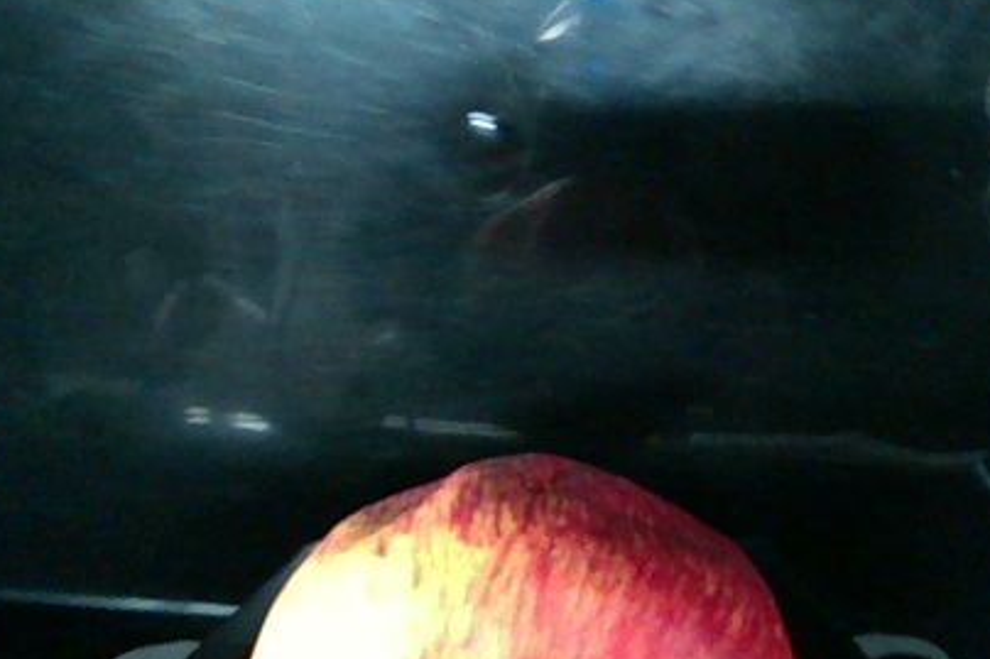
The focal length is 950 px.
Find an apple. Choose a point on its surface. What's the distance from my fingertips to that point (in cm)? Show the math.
Where the fingertips would meet: at (543, 570), depth ~ 16.4 cm
Apple: at (523, 623), depth ~ 10.6 cm
Forward = object depth - fingertip depth = 10.6 - 16.4 = -5.8 cm
Right of the fingertips ~ 0.1 cm
Down from the fingertips ~ -1.6 cm
Straight-line distance = sqrt(forward**2 + right**2 + down**2) = sqrt((-5.8)**2 + 0.1**2 + (-1.6)**2) = 6.0 cm
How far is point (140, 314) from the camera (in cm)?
18.6
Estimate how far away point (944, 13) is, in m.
0.169
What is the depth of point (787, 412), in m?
0.189
